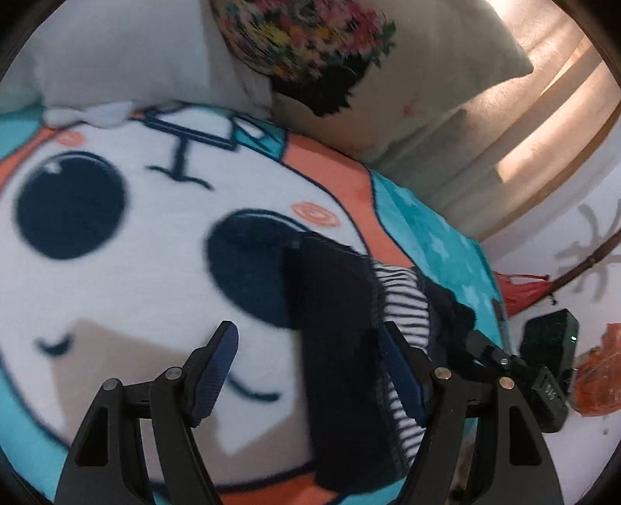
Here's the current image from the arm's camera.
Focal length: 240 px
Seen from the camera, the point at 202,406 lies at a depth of 6 centimeters.
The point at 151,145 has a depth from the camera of 15 centimeters.
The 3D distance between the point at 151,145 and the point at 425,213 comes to 43 centimeters.
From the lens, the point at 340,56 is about 16 centimeters away.
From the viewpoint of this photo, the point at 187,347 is 11 centimeters away.
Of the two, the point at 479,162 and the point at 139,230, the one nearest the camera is the point at 139,230.
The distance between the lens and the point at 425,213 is 40 centimeters.
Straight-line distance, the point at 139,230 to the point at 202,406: 11 centimeters.
